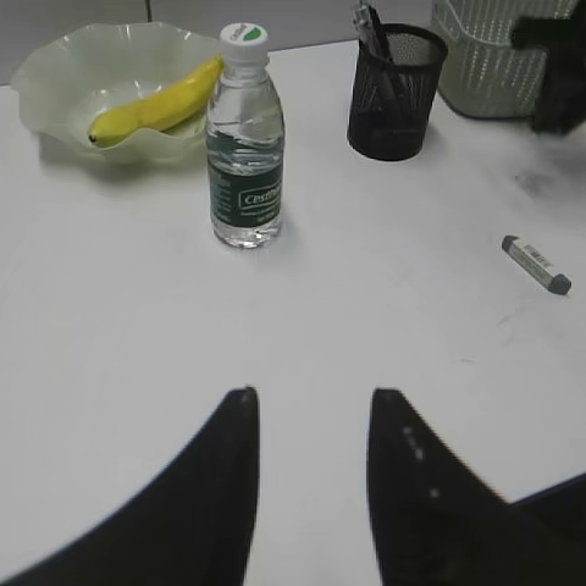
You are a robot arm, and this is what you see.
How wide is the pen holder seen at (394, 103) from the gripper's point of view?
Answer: roughly 7.3 centimetres
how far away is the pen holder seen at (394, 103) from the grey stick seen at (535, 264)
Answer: roughly 18.9 centimetres
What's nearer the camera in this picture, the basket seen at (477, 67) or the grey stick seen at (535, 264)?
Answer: the grey stick
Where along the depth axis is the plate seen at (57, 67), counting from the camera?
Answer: roughly 59.2 centimetres
